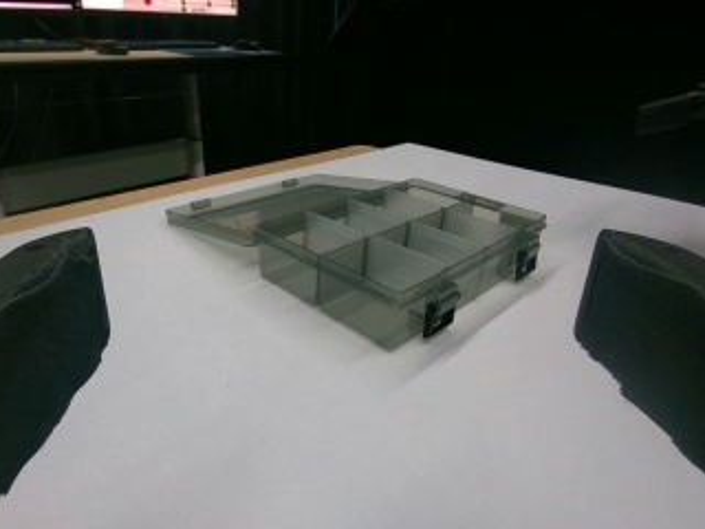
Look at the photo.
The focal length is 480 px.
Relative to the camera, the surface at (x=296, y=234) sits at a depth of 14.8 in.
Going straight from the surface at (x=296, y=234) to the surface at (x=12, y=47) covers 44.2 in.
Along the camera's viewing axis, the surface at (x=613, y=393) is 10.6 in out.
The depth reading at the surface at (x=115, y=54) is 43.8 in.
